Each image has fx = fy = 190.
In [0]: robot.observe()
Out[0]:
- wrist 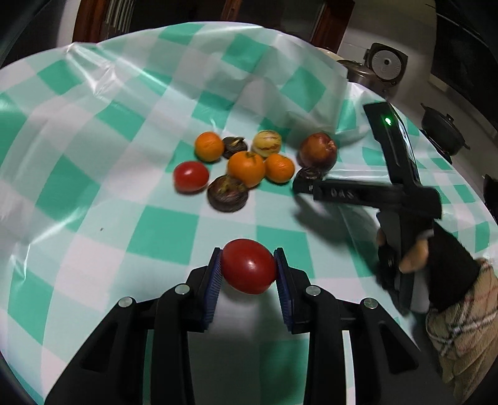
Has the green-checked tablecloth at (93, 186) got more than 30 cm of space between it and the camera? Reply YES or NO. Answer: NO.
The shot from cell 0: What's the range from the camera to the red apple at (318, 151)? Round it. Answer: About 27 cm.
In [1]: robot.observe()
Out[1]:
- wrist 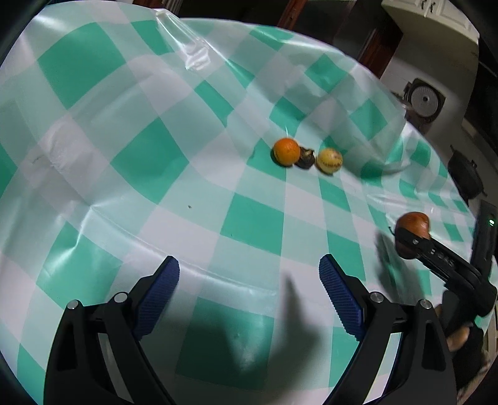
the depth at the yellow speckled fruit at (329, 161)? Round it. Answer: About 29 cm.
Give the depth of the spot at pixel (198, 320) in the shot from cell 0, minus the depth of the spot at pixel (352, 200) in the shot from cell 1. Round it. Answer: -23 cm.
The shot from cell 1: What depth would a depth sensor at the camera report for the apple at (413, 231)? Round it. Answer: About 18 cm.
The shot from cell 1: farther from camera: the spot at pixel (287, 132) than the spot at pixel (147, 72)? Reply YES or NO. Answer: YES.
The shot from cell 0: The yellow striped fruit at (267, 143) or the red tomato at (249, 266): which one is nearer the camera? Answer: The red tomato.
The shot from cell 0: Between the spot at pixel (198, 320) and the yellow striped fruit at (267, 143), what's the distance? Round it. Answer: About 25 cm.
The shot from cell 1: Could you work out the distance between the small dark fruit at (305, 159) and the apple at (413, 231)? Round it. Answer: About 19 cm.
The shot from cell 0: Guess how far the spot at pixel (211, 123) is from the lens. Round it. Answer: About 28 cm.
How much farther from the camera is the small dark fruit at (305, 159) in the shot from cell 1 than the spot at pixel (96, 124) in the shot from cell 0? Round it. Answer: 14 cm.
